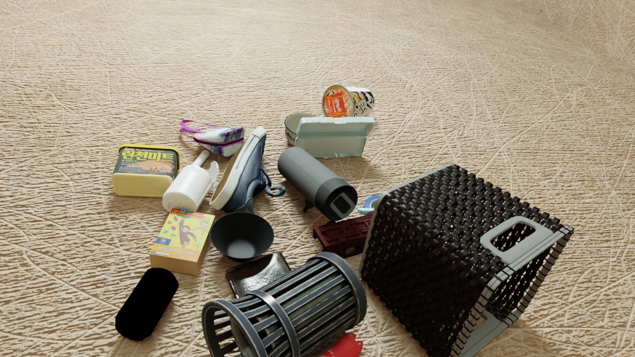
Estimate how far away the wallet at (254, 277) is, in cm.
85.6
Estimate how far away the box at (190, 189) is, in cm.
99.4
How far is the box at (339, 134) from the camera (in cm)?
117.4
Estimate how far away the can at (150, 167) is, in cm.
101.1
